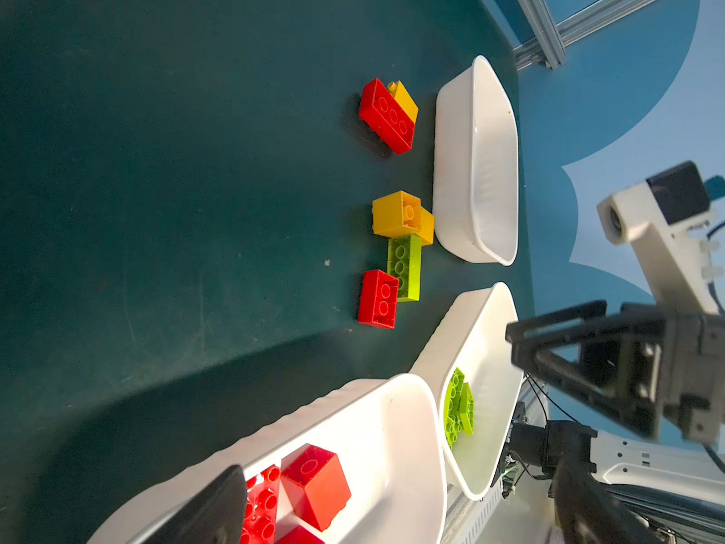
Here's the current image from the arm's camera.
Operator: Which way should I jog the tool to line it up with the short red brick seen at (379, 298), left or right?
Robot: left
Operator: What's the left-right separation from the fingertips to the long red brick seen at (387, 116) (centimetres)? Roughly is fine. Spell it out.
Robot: left: one centimetre
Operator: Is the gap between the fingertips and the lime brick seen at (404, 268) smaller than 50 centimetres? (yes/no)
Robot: yes
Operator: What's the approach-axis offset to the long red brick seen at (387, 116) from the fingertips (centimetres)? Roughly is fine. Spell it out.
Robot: twenty-eight centimetres
